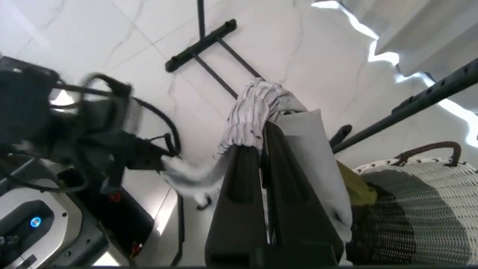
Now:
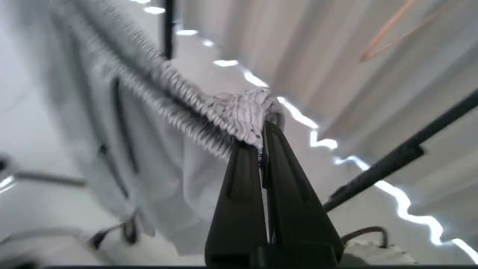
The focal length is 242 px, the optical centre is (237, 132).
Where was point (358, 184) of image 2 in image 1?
[435, 92]
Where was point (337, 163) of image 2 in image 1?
[398, 81]
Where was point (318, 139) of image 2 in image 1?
[377, 53]
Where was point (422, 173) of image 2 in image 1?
out of view
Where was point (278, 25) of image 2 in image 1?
out of view
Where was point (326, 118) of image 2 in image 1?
[393, 25]
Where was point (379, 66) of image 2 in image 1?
out of view
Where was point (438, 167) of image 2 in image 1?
out of view
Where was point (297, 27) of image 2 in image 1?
out of view
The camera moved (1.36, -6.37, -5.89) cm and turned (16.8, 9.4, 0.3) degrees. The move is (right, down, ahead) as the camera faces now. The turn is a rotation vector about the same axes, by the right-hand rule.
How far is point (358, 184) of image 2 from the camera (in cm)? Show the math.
Match in image 1: (435, 92)
Lens distortion: too large to triangulate
Depth by eye ~ 59.5 cm
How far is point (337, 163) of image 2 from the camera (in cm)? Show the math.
Match in image 1: (398, 81)
Lens distortion: small
Without the rotation = (398, 81) rotated by (-16.8, -9.4, -0.3) degrees = (344, 154)
Parallax in y = 154 - 163 = -9 px, too small to triangulate
Depth by eye ~ 134.0 cm
